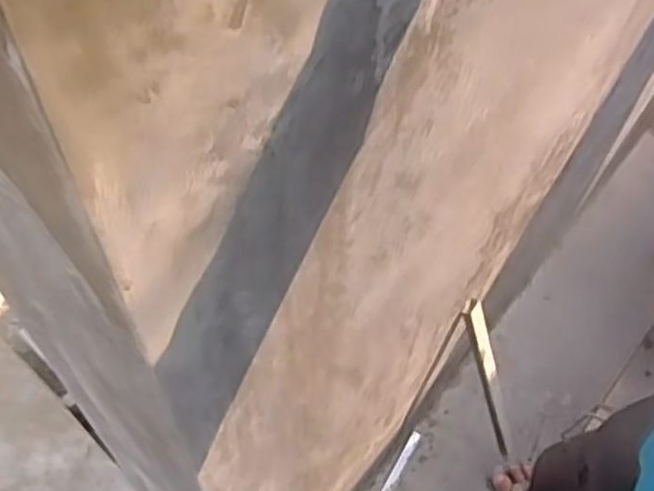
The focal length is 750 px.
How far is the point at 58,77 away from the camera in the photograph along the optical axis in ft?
0.793

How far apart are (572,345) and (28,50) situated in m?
1.769

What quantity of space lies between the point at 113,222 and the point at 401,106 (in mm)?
251

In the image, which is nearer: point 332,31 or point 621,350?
point 332,31

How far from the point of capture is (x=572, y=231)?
187.6cm

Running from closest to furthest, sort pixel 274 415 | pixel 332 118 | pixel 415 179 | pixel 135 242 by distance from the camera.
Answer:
pixel 135 242 < pixel 332 118 < pixel 415 179 < pixel 274 415

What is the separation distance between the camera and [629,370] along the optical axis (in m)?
1.369

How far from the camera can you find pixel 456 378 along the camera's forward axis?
5.530 ft

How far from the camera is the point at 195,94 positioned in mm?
306

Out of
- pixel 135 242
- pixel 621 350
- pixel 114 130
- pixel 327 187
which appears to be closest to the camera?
pixel 114 130

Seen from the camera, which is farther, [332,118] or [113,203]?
[332,118]

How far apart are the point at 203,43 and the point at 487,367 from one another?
1.189m

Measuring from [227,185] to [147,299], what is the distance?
0.068 meters

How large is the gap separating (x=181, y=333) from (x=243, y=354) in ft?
0.347

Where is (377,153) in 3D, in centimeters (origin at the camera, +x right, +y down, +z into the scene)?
(3.4, -6.1, 51.7)

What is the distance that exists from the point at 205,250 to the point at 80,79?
15.0 centimetres

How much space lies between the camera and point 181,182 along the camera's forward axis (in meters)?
0.334

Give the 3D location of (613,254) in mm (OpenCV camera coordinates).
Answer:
(712, 26, 1879)

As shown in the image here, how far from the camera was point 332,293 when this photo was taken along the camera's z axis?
61.8 cm

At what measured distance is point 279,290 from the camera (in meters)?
0.504

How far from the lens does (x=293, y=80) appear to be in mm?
363

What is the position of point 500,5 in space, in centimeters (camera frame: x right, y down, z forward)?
(12.4, -17.0, 56.2)

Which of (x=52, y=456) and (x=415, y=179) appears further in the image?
(x=52, y=456)
